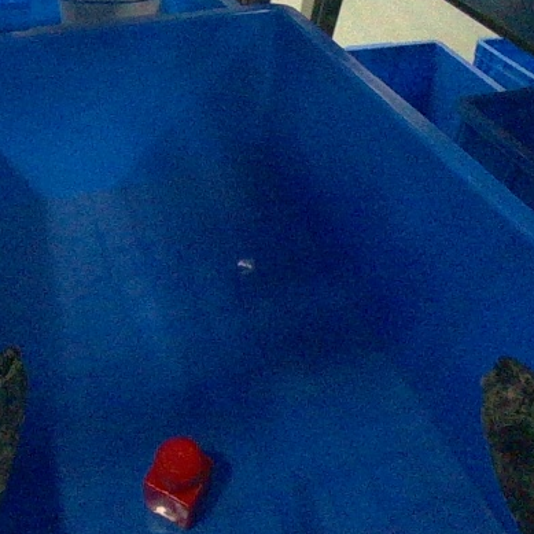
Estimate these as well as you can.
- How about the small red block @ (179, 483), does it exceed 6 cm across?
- no
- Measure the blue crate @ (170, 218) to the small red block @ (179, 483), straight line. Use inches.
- around 11.3 in
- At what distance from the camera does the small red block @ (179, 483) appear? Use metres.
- around 0.300 m
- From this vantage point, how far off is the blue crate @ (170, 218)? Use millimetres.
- around 539 mm
